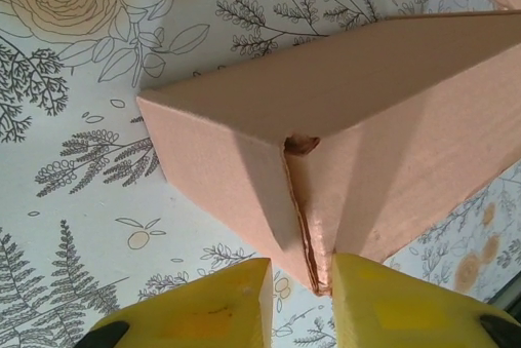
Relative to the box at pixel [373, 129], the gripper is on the left.
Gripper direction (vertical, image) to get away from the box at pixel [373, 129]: down.
